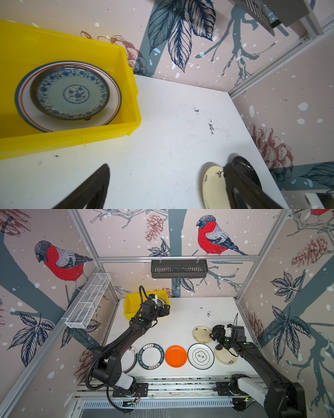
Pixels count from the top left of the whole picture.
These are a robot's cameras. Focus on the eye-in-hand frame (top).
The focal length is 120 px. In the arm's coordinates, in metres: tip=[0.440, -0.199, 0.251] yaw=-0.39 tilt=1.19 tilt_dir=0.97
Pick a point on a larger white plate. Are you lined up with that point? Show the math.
Larger white plate: pixel (114, 112)
Going straight down, the gripper lands at: (115, 190)
Error right in the image: about -0.047 m
Error up in the image: about 0.156 m
Image right, in the arm's axes = (cos(yaw), sin(yaw)) = (cos(-0.39), sin(-0.39)) = (0.925, -0.380)
Image up, in the arm's axes = (-sin(yaw), cos(yaw)) = (0.380, 0.925)
Move = error right * image right + error up * image up = -0.047 * (0.925, -0.380) + 0.156 * (0.380, 0.925) = (0.016, 0.162) m
Goal = tip + move = (0.440, -0.199) + (0.016, 0.162) = (0.456, -0.037) m
Distance to move = sqrt(0.016^2 + 0.162^2) = 0.163 m
Lined up (within 0.02 m)? 0.163 >= 0.02, so no
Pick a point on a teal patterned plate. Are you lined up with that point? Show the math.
Teal patterned plate: pixel (72, 92)
Going straight down, the gripper lands at: (115, 190)
Error right in the image: about -0.153 m
Error up in the image: about 0.184 m
Image right, in the arm's axes = (cos(yaw), sin(yaw)) = (cos(-0.39), sin(-0.39)) = (0.925, -0.380)
Image up, in the arm's axes = (-sin(yaw), cos(yaw)) = (0.380, 0.925)
Move = error right * image right + error up * image up = -0.153 * (0.925, -0.380) + 0.184 * (0.380, 0.925) = (-0.072, 0.228) m
Goal = tip + move = (0.440, -0.199) + (-0.072, 0.228) = (0.368, 0.029) m
Distance to move = sqrt((-0.072)^2 + 0.228^2) = 0.239 m
Lined up (within 0.02 m)? 0.239 >= 0.02, so no
